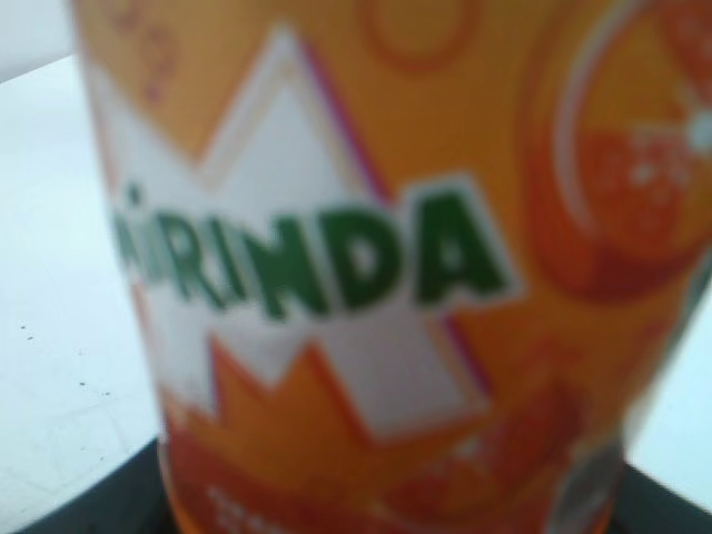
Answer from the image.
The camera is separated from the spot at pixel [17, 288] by 0.27 metres.
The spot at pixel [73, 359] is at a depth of 0.23 metres.
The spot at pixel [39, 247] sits 0.30 metres from the camera.
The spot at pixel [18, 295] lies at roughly 0.26 metres from the camera.
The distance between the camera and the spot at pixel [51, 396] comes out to 0.21 metres.
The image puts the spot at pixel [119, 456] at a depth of 0.19 metres.
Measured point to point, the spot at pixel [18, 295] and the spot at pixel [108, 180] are 0.13 metres apart.
